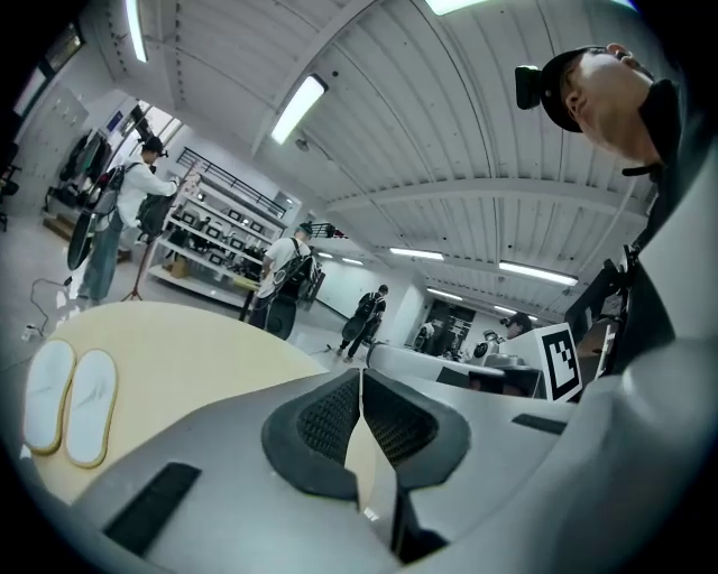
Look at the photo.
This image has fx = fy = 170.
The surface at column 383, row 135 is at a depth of 158cm.
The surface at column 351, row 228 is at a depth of 456cm.
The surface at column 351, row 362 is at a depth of 325cm.
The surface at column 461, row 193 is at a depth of 171cm.
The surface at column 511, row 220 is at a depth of 184cm.
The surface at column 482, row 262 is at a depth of 322cm.
